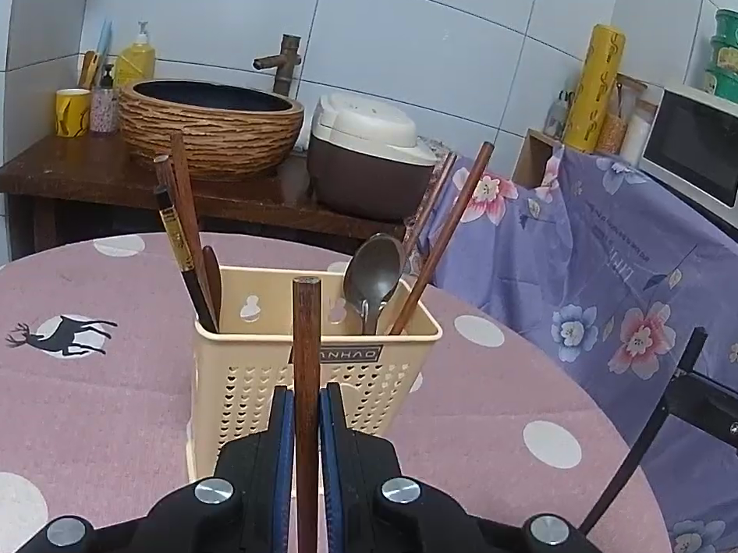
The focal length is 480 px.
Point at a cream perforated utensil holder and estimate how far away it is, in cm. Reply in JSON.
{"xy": [243, 391], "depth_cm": 25.6}
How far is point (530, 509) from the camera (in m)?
0.34
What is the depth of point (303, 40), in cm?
111.2
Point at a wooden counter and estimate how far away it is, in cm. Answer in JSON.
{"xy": [143, 191], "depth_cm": 79.1}
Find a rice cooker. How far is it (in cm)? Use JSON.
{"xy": [369, 160], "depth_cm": 77.8}
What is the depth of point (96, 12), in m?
1.00
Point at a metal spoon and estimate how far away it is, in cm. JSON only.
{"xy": [374, 273], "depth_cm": 29.5}
